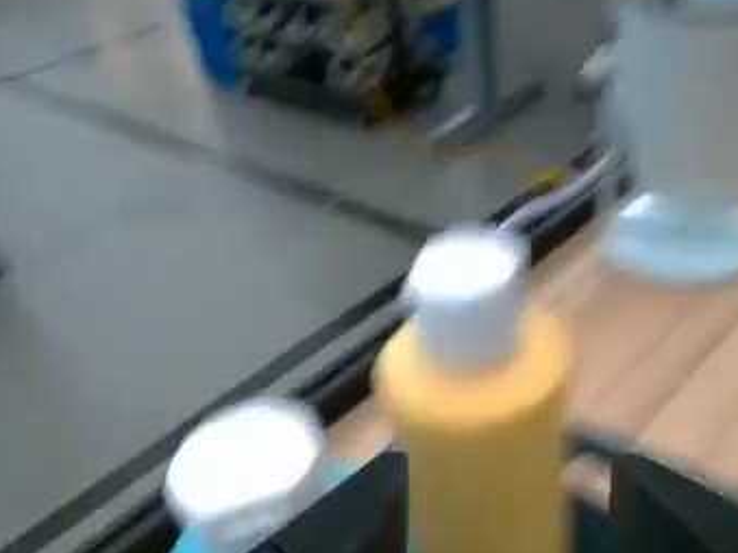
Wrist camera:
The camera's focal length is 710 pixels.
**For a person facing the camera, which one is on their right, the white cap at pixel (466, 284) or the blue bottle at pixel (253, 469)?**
the blue bottle

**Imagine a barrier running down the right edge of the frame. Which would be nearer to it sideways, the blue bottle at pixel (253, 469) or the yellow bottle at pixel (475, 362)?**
the yellow bottle

